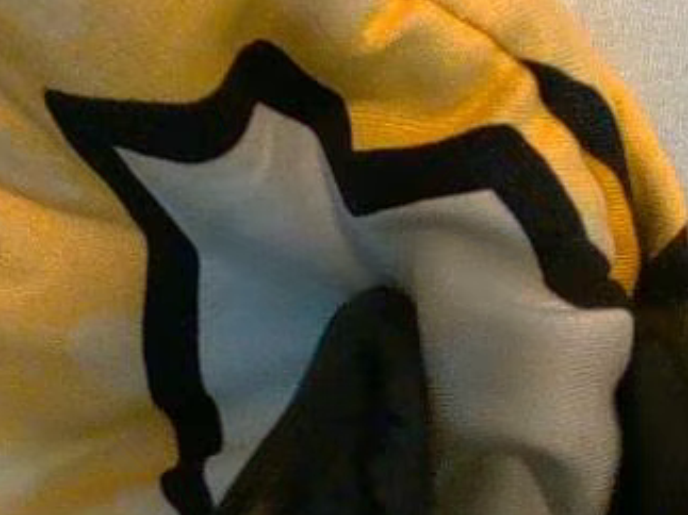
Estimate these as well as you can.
How far back from the lens is the point at (576, 388), in centimeters? Leave out the unit. 7.4
I'm wondering how far the point at (652, 437) is from the point at (559, 160). Give it in centimeters. Leave out the unit. 2.6
Distance of the point at (133, 273) relative to the point at (190, 90), in centimeters? Leave out the unit. 2.9
